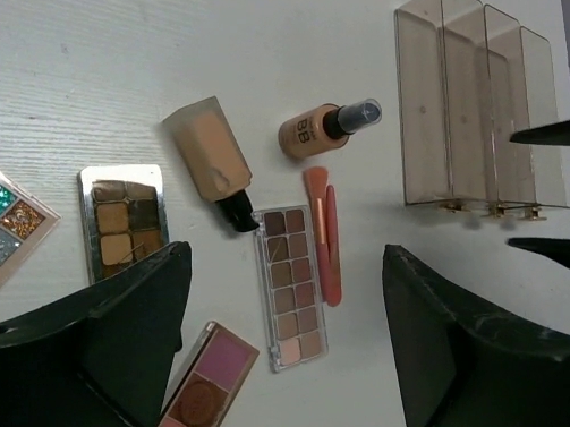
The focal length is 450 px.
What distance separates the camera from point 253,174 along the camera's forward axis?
36.3cm

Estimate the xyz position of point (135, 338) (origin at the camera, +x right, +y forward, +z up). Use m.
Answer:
(-0.034, 0.103, -0.028)

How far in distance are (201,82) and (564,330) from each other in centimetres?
62.0

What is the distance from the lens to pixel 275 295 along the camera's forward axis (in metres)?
0.362

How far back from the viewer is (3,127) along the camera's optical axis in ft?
0.882

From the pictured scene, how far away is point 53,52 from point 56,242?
0.122 metres

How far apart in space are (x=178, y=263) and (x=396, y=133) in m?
0.374

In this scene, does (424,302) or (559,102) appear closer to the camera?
(424,302)

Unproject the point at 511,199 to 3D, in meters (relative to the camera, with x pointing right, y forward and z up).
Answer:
(0.271, 0.519, 0.016)

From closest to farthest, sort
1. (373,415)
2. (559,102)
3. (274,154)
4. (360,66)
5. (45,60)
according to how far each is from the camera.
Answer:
(45,60) → (274,154) → (373,415) → (360,66) → (559,102)

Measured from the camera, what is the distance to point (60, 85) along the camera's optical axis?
0.288 metres

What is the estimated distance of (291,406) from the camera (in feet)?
1.195

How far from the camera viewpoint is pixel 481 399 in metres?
0.067

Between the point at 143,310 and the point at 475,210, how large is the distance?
1.455 ft

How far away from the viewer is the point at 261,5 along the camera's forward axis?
38.2cm

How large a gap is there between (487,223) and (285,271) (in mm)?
313

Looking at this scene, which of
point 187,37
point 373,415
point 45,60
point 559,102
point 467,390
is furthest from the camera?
point 559,102

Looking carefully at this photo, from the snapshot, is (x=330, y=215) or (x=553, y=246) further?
(x=330, y=215)

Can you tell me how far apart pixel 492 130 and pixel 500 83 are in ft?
0.200

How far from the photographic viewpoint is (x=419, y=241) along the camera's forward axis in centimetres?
47.0

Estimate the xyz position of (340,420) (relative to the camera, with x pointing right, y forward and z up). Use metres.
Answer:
(0.049, 0.390, -0.181)

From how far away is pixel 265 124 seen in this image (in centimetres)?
37.4

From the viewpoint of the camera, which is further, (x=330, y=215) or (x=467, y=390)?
(x=330, y=215)
